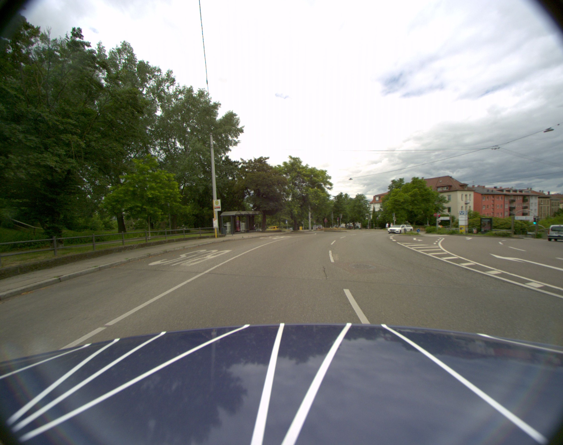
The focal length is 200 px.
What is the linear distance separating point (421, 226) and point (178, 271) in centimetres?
5568

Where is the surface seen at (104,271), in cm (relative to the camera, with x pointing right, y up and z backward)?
(-614, -162, -681)

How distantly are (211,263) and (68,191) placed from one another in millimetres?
7476

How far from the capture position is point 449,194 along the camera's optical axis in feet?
196

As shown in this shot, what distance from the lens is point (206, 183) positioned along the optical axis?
27089mm

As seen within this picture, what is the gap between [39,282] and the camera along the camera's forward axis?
5.46 m

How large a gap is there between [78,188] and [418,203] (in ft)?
181

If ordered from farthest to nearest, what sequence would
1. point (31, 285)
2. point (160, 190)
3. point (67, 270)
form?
point (160, 190), point (67, 270), point (31, 285)

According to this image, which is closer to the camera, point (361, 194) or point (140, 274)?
point (140, 274)

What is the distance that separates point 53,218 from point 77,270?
13.4 feet

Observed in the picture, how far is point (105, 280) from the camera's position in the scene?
605 cm

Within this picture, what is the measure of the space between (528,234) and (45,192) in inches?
2200

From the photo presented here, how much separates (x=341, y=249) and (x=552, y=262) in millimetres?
8838

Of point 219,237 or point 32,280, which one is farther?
point 219,237

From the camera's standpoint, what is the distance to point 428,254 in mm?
10562

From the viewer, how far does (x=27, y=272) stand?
5.87m

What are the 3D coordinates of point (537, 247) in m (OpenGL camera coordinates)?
(19.28, -1.75, -14.97)

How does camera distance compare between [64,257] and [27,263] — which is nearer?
[27,263]

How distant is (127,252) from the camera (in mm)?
10314

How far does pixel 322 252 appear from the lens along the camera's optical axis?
10939 millimetres

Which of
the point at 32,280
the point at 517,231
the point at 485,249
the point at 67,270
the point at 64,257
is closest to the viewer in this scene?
the point at 32,280

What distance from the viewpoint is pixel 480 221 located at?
3299 cm

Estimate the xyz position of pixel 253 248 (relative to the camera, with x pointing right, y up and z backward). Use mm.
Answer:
(-1803, -1488, -12357)
